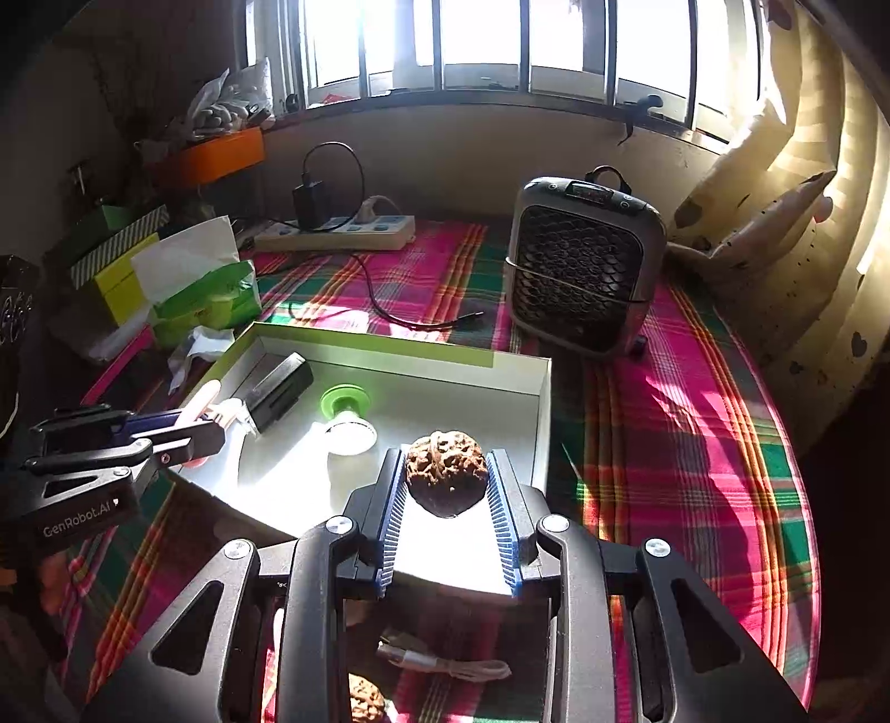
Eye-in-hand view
- In normalised coordinates running from -1 at the right edge to +1 at the left edge, is the small heater at <588, 247>'s horizontal coordinate positive or negative?
(1) positive (2) negative
- 2
- If I push the plaid cloth at <672, 445> from its right side, will it move away from the centre or toward the centre of the photo?
(1) toward the centre (2) away from the centre
- 1
- If an ultrasonic sensor beside the lens pinged both, which echo would return last: the brown wrinkled walnut at <446, 462> or the small heater at <588, 247>?
(1) the small heater (2) the brown wrinkled walnut
- 1
- Suppose the robot is aiming for the brown wrinkled walnut at <446, 462> but is positioned above the small heater at <588, 247> by mistake. To fix this, should it move left or right?
(1) left (2) right
- 1
- Starting a slow downward pan at the top of the picture, which would a viewer see before the other: the small heater at <588, 247> or the brown wrinkled walnut at <446, 462>?
(1) the brown wrinkled walnut (2) the small heater
- 2
